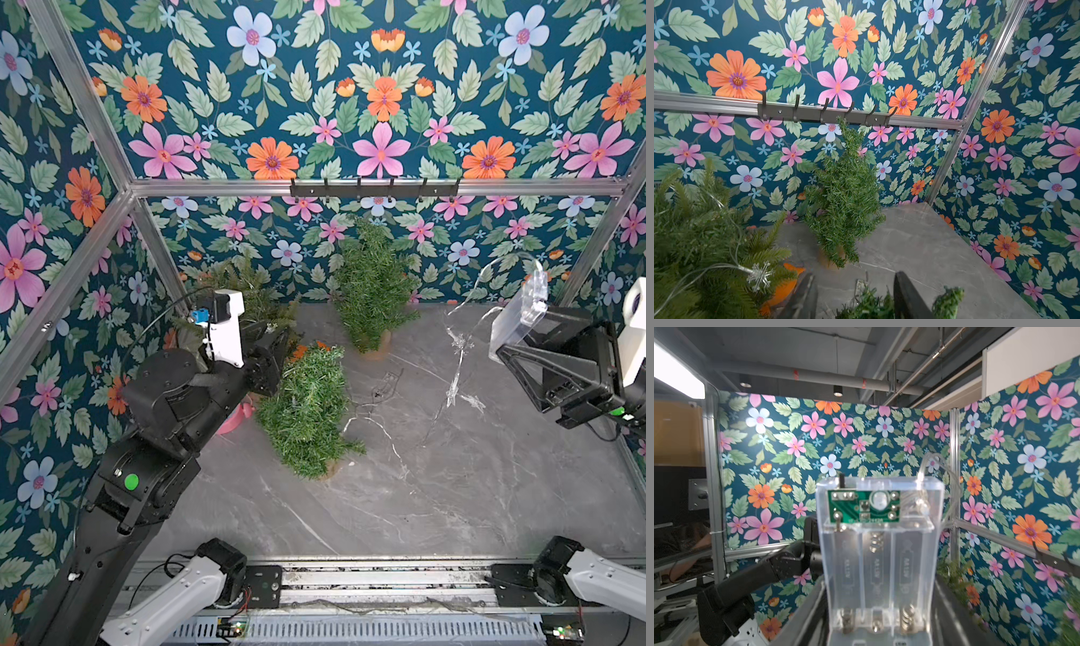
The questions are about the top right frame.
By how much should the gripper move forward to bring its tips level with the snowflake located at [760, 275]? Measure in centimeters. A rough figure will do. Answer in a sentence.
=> In the gripper's forward direction, the gap from the tips to the snowflake located at [760, 275] measures 9 cm.
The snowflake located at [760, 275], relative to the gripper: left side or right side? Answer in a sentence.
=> From the hand's current position, the snowflake located at [760, 275] is to the left.
